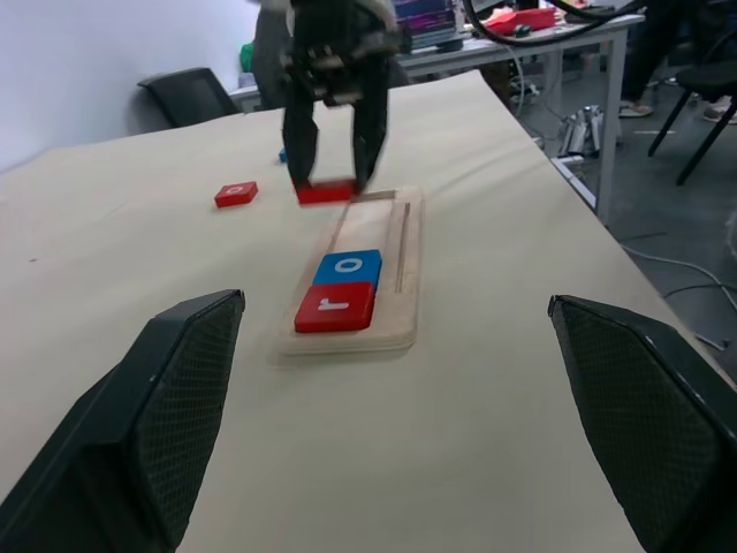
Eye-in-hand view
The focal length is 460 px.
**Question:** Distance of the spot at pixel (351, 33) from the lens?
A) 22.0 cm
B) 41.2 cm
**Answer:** A

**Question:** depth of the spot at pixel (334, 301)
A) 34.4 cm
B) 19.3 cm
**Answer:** B

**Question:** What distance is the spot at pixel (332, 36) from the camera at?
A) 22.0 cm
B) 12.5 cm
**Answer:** A

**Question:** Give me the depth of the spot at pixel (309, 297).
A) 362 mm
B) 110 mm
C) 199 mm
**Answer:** C

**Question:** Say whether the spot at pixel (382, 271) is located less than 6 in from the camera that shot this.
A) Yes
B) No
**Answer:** B

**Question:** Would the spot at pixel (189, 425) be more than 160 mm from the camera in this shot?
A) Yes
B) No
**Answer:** B

